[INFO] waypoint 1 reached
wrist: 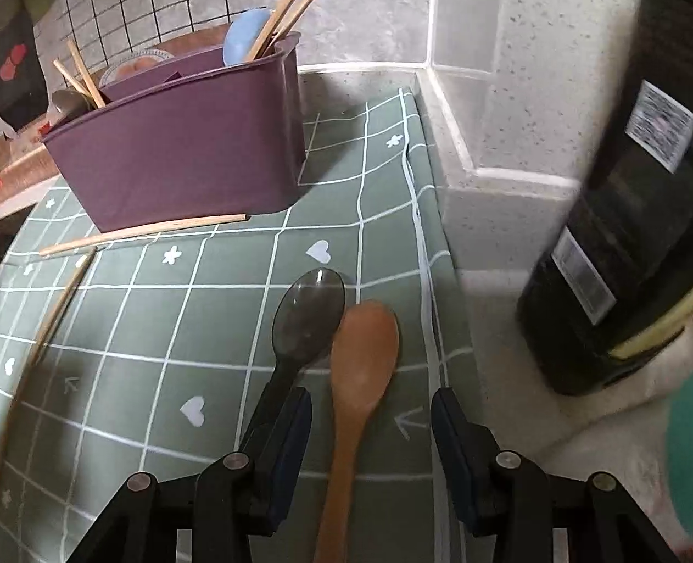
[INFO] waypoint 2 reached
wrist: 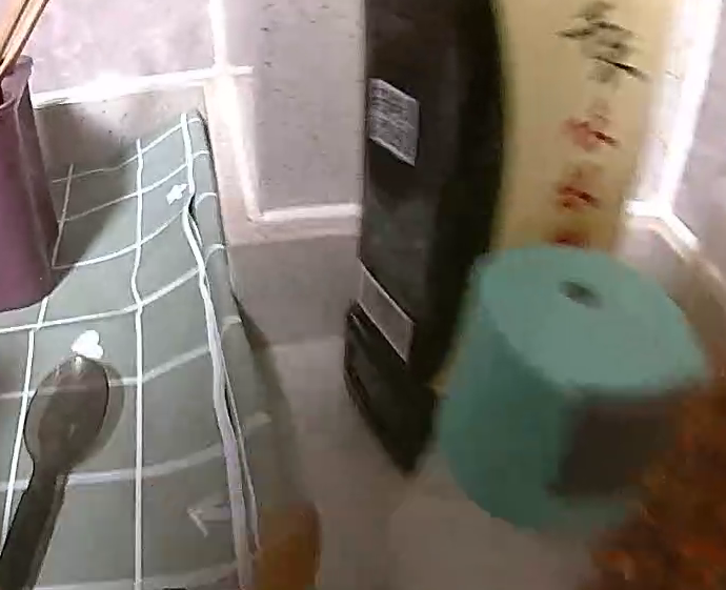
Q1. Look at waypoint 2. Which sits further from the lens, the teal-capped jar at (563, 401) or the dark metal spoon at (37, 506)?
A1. the dark metal spoon

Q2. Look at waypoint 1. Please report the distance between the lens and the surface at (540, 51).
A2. about 0.097 metres

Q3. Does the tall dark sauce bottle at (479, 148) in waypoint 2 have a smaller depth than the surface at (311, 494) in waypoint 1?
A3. no

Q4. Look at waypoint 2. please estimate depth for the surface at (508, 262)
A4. about 0.132 metres

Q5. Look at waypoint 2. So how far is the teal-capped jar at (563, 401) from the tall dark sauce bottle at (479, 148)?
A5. about 0.072 metres

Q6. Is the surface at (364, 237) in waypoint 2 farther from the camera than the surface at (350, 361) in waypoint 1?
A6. yes

